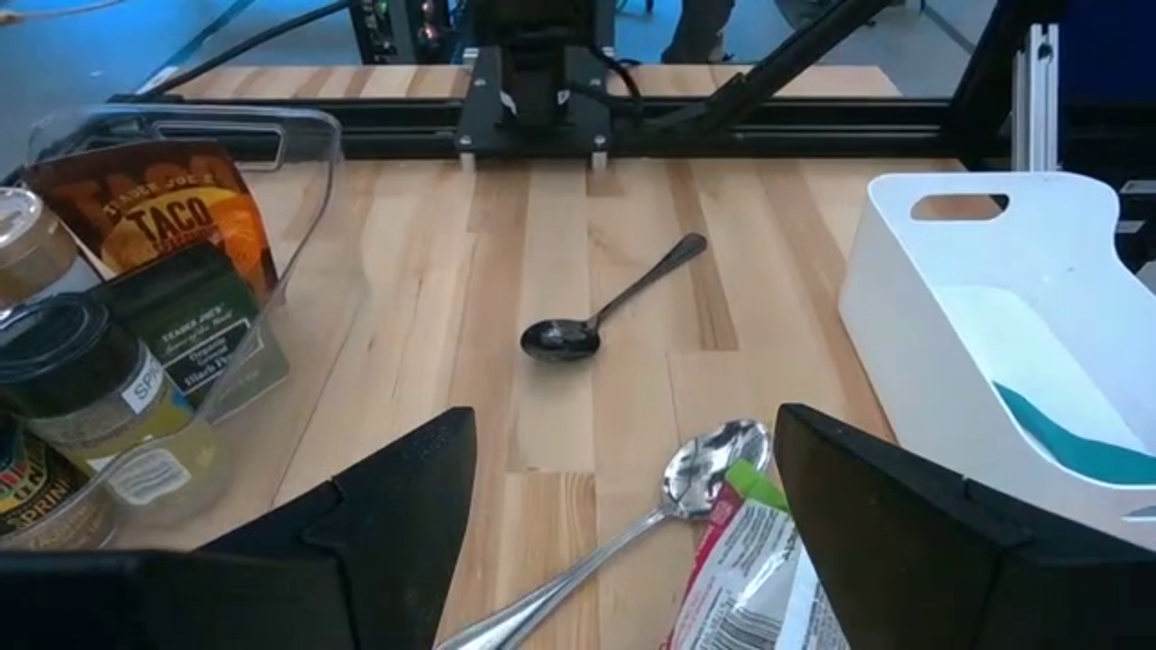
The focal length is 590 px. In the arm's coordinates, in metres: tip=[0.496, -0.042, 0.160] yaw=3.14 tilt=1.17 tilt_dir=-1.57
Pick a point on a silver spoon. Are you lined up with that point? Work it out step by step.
Silver spoon: at (712, 464)
Spot straight below the gripper: below the picture
Error right in the picture ~ 0.047 m
Error up in the picture ~ 0.089 m
Picture right, in the arm's axes = (cos(yaw), sin(yaw)) = (cos(3.14), sin(3.14)) = (-1.000, 0.002)
Picture up, in the arm's axes = (-sin(yaw), cos(yaw)) = (-0.002, -1.000)
Move = error right * picture right + error up * picture up = 0.047 * (-1.000, 0.002) + 0.089 * (-0.002, -1.000) = (-0.047, -0.089) m
Target = tip + move = (0.496, -0.042) + (-0.047, -0.089) = (0.449, -0.131) m
Length of the move = sqrt((-0.047)**2 + (-0.089)**2) = 0.101 m
Lined up (within 0.02 m)? 0.101 >= 0.02, so no
